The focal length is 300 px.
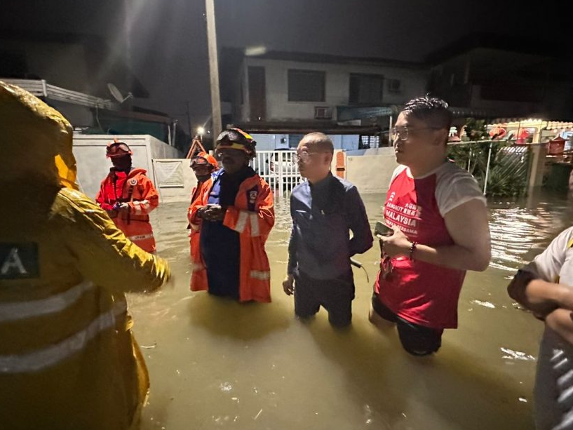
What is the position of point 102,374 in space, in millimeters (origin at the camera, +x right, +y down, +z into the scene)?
(-860, 742, 1345)

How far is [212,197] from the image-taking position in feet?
9.26

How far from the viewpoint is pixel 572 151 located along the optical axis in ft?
37.3

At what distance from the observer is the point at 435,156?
1.82 m

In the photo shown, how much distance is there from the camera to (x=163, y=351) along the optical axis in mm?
2549

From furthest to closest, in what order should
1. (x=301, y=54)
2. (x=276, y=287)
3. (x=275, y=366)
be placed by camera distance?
(x=301, y=54), (x=276, y=287), (x=275, y=366)

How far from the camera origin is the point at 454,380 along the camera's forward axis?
2.24m

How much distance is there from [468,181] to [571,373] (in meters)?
0.98

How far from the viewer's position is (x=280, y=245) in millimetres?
5571

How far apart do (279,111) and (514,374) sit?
17196mm

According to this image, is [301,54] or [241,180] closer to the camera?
[241,180]

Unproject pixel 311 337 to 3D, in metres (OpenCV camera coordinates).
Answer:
(0.23, 1.13, 2.70)

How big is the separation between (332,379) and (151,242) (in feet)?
9.15

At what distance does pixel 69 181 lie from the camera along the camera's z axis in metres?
1.42

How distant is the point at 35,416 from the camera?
4.00 feet

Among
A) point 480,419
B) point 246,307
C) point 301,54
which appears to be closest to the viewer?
point 480,419

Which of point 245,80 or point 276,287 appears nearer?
point 276,287

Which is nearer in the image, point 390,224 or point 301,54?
point 390,224

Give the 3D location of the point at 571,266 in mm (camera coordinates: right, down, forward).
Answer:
(1126, 204, 1187)

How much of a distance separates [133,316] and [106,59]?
16.8m

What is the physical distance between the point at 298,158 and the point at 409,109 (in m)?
0.90

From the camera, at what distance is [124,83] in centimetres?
1895

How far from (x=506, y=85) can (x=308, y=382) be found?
2320 centimetres
